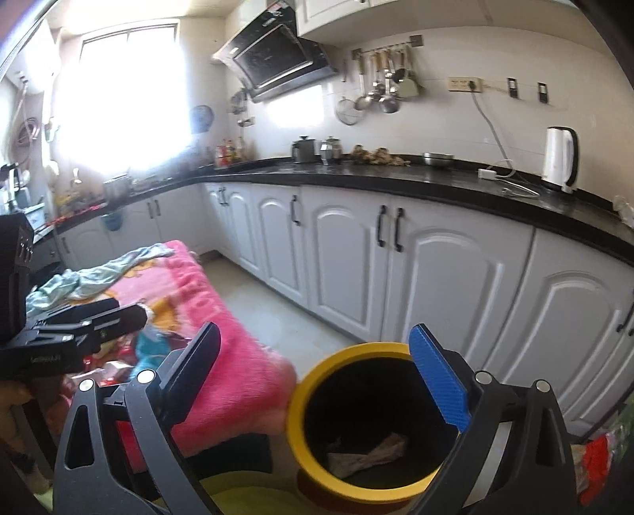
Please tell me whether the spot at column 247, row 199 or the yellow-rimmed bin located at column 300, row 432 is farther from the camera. The spot at column 247, row 199
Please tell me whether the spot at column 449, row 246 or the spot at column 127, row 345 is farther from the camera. The spot at column 449, row 246
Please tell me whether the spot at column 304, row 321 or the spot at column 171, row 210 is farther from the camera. The spot at column 171, row 210
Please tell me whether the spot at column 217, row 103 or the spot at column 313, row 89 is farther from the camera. The spot at column 217, row 103
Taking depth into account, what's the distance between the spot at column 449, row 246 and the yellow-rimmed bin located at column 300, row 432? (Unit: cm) 53 centimetres
